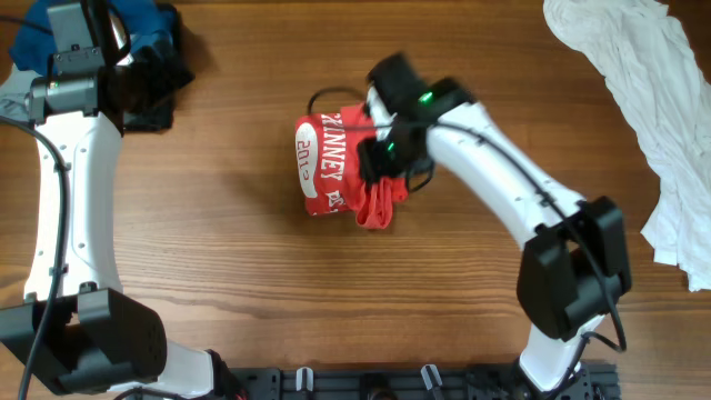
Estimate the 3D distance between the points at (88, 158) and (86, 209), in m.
0.052
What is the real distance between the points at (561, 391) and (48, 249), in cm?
62.9
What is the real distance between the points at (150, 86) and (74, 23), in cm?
13.6
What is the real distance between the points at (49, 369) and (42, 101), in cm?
24.7
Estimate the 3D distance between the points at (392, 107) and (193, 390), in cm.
44.0
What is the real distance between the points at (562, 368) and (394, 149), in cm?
35.0
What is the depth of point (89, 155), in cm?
46.4
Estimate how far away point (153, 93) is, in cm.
66.7
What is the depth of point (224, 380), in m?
0.700
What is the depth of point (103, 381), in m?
0.451
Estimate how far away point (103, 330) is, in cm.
40.9
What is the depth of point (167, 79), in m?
0.663
